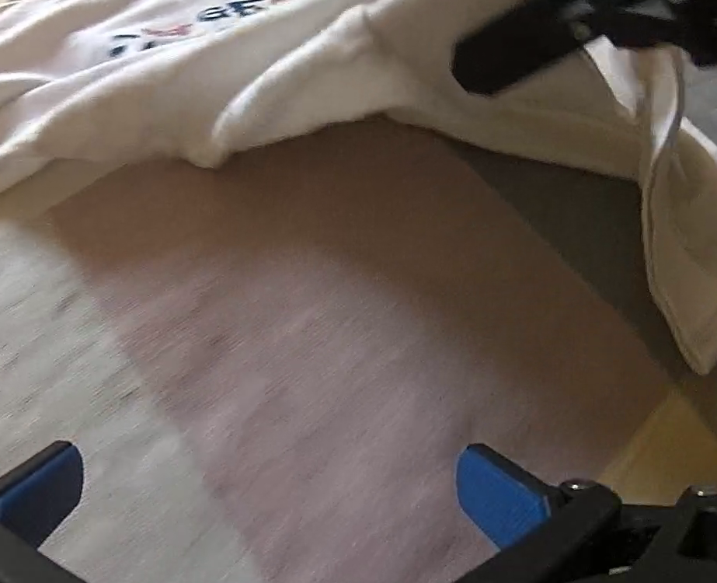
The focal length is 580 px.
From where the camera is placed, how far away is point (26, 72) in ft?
0.910

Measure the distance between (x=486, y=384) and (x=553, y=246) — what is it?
0.073 meters

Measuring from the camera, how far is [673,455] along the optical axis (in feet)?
0.643

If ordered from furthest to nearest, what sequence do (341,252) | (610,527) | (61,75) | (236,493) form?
1. (61,75)
2. (341,252)
3. (236,493)
4. (610,527)

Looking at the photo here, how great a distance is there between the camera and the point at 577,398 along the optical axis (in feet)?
0.676

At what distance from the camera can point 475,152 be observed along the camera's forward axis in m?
0.266

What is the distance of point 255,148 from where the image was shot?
0.261m

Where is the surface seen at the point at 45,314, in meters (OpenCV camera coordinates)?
(-0.126, 0.009, 0.210)

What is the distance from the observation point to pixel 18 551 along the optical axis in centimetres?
6.5

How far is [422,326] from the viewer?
21.8 cm

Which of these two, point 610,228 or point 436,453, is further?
point 610,228

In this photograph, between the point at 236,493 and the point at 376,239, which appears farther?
the point at 376,239

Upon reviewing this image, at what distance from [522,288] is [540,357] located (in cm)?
3.0

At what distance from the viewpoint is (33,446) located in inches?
7.24

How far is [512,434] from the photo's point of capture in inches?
7.77

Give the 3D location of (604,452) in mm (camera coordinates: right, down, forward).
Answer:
(93, 58, 195)

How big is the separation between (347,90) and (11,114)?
186mm

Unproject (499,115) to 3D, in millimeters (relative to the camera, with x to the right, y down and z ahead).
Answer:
(63, -76, 240)

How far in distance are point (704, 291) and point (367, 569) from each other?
176 mm

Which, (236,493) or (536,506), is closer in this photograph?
(536,506)

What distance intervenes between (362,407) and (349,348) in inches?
0.91

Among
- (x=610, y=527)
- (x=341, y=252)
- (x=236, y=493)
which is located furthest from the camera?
(x=341, y=252)

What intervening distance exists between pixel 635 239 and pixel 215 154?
19.5 centimetres
